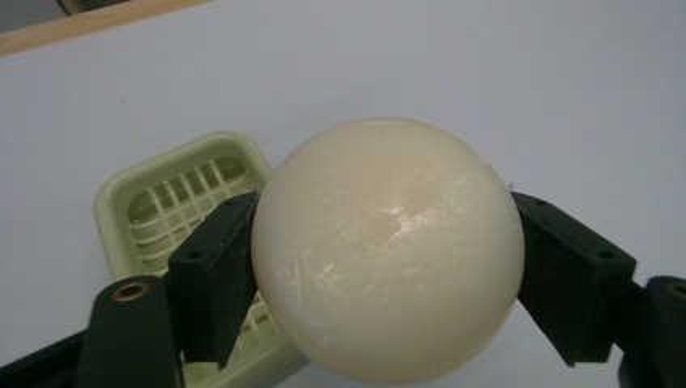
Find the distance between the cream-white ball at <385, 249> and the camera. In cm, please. 6.9
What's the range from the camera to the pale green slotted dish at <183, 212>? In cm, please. 18.6
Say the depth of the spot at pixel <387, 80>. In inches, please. 10.4
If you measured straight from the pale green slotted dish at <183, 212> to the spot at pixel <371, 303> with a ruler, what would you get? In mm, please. 150
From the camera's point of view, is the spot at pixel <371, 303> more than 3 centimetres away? yes
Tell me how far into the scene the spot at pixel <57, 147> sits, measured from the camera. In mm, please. 224
